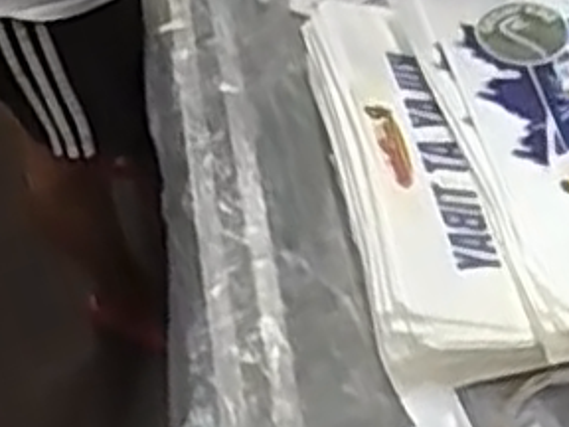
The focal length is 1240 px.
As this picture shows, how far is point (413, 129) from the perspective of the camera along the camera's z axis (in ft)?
2.928

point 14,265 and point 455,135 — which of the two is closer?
point 455,135

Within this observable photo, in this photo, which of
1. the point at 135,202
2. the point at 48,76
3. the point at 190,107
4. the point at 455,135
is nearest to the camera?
the point at 455,135

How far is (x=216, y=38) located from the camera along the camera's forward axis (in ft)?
3.352

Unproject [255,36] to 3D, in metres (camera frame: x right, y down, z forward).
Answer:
(-0.023, -0.146, 1.031)

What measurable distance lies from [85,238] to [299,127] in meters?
0.847

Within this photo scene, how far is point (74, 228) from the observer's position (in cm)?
175.1

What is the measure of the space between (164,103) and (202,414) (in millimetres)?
337

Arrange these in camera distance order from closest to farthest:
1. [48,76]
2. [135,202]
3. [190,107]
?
[190,107] < [48,76] < [135,202]

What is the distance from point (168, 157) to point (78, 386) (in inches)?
34.99

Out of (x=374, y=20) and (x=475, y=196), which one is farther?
(x=374, y=20)

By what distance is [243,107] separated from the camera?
0.951 m

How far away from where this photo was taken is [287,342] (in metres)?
0.806

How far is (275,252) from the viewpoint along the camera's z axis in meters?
0.862

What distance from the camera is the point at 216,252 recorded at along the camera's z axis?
86.9cm

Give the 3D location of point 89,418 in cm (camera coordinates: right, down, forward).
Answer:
(-27.6, 29.2, 181.2)

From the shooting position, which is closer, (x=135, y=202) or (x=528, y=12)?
(x=528, y=12)

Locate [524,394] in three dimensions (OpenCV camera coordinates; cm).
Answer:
(15.4, 11.6, 78.9)

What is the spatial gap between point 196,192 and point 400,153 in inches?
6.04

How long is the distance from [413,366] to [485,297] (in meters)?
0.064

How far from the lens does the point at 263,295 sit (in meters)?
0.831

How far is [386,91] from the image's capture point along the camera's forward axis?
0.910m

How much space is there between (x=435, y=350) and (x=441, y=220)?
104mm
